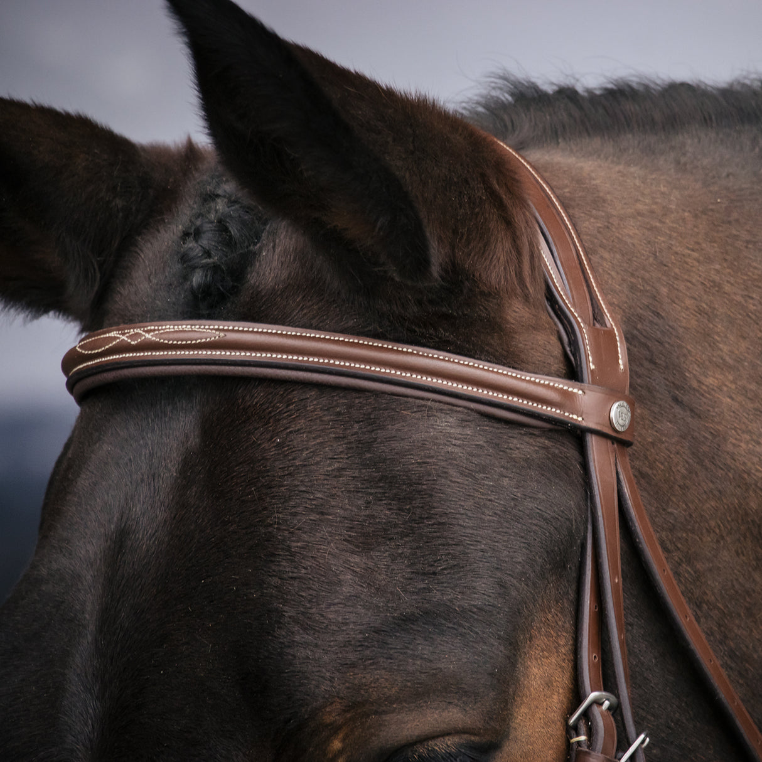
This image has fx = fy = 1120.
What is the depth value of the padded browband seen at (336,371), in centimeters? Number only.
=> 51.3
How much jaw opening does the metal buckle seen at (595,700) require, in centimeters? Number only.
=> 2.4
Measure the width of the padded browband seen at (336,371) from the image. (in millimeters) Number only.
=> 23
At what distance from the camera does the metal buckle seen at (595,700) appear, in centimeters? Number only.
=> 51.9
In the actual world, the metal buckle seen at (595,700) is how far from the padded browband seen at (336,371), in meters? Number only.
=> 0.193
